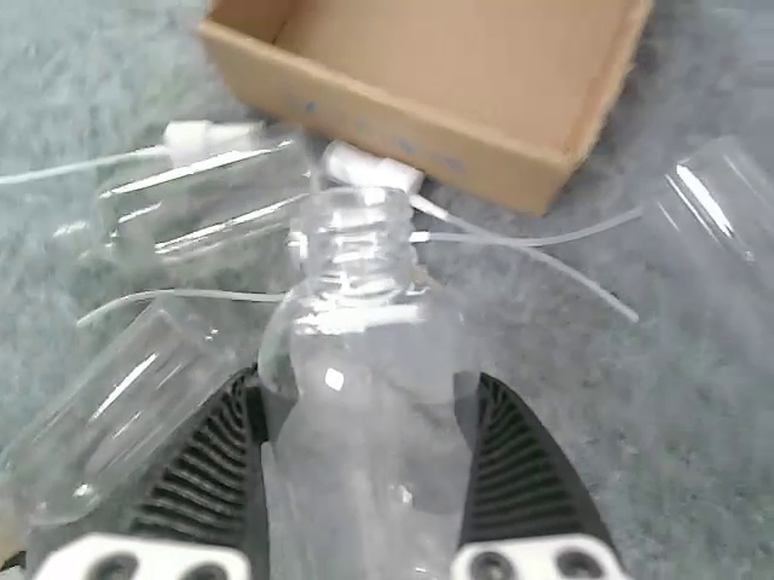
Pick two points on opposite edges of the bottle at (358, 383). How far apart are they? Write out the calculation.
Actual size ≈ 4.6 cm
Edges: (264, 383), (477, 383)
Size in pixels = 477 - 264 = 213 px
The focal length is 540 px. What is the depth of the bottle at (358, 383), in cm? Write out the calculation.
Distance = focal length * actual size / size in pixels = 540 * 4.6 / 213 = 11.7 cm
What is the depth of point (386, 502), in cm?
11.6
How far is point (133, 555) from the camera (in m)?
0.073
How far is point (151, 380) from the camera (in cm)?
24.1
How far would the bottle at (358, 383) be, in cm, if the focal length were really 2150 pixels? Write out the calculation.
Distance = focal length * actual size / size in pixels = 2150 * 4.6 / 213 = 46.4 cm
